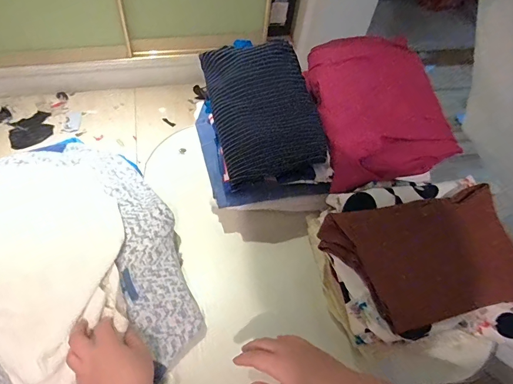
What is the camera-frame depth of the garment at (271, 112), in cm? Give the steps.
Edges: (247, 47), (282, 176)
Real size across the view ≈ 21.6 cm
Apparent size = √((282 - 247)² + (176 - 47)²) = 134 px
Focal length ≈ 360 px
Distance = focal length · real size / apparent size = 360 · 21.6 / 134 = 58.0 cm
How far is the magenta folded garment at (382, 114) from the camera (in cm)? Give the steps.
Edges: (356, 36), (390, 180)
Real size across the view ≈ 23.8 cm
Apparent size = √((390 - 356)² + (180 - 36)²) = 148 px
Distance = focal length · real size / apparent size = 360 · 23.8 / 148 = 57.9 cm
